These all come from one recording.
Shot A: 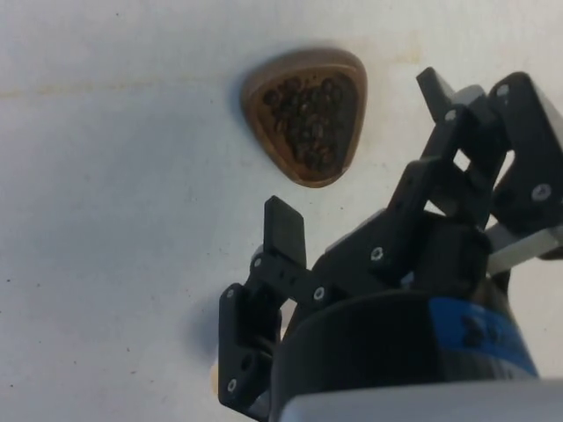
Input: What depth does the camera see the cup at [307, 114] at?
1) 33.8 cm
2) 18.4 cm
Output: 1) 33.8 cm
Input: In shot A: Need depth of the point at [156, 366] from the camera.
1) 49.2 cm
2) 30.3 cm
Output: 1) 49.2 cm
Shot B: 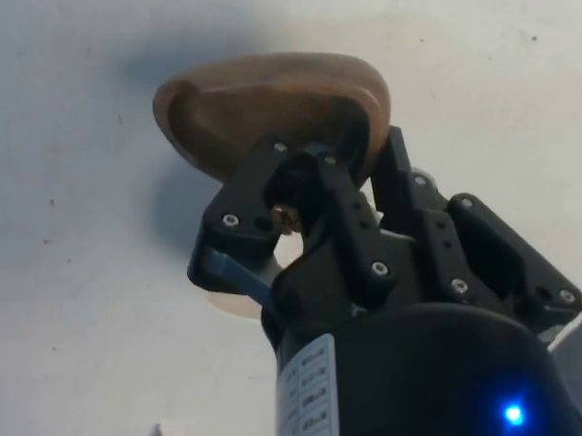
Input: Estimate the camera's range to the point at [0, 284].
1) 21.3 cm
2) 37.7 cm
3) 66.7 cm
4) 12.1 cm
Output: 2) 37.7 cm
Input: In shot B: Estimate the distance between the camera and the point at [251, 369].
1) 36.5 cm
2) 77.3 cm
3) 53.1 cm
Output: 3) 53.1 cm
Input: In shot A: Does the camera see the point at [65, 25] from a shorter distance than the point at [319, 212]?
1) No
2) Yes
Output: 2) Yes
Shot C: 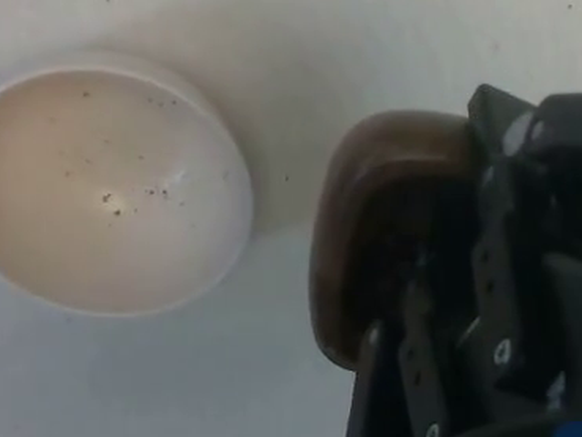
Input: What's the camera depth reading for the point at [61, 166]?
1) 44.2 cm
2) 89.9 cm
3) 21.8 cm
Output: 1) 44.2 cm
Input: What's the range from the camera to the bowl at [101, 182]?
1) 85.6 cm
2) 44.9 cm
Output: 2) 44.9 cm
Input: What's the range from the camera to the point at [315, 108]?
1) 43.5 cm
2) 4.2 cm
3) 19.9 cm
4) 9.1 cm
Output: 1) 43.5 cm
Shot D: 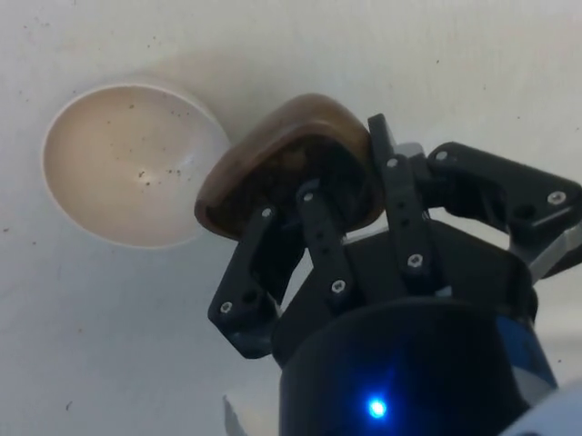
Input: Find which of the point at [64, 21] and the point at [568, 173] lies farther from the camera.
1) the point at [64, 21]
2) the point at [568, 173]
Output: 2) the point at [568, 173]
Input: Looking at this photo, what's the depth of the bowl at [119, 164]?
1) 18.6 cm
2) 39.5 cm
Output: 2) 39.5 cm
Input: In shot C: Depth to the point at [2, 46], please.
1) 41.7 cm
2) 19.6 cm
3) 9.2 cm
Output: 1) 41.7 cm
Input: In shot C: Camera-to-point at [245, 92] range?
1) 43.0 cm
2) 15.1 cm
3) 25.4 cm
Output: 1) 43.0 cm
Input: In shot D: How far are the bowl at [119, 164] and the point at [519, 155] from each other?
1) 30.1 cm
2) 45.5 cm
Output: 1) 30.1 cm
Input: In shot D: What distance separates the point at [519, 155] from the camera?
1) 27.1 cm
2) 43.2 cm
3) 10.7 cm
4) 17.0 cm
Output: 2) 43.2 cm
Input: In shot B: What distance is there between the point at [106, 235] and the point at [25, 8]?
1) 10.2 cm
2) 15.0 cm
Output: 2) 15.0 cm
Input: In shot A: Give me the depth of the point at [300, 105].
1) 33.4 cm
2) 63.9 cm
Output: 1) 33.4 cm
